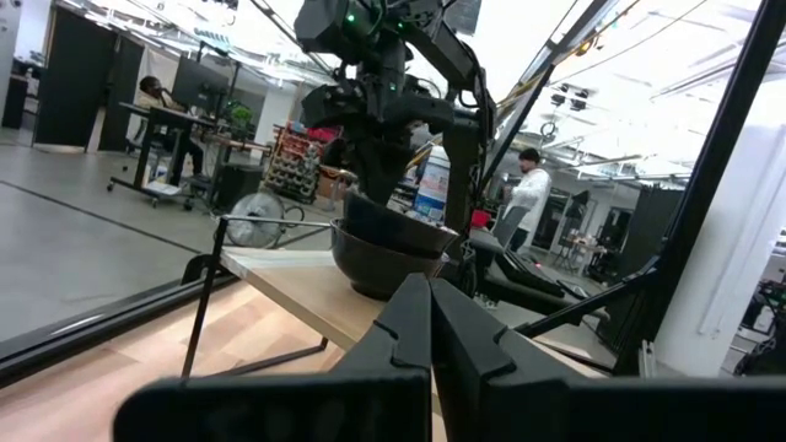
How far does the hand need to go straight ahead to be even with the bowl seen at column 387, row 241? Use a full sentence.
The axial distance from the jaws to the bowl seen at column 387, row 241 is 22.0 centimeters.
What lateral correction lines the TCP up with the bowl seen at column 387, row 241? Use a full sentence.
The lateral move that lines the hand up with the bowl seen at column 387, row 241 is 1.9 centimeters left.
